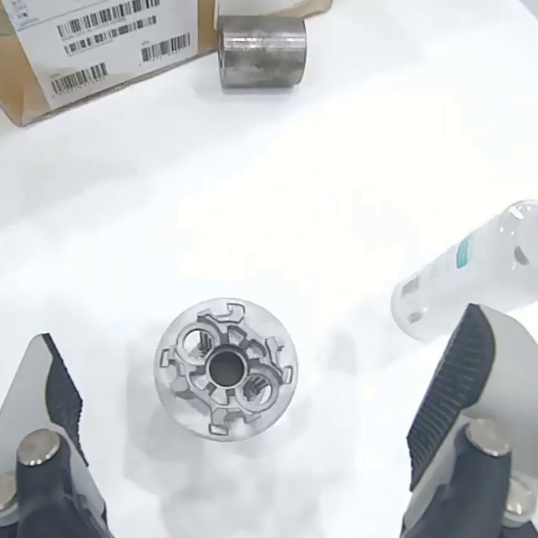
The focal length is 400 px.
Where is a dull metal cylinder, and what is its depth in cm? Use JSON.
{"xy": [261, 54], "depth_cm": 23.5}
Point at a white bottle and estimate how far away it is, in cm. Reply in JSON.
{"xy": [500, 261], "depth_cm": 15.4}
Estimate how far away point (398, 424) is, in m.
0.22
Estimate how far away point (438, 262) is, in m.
0.20
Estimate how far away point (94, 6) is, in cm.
19.2
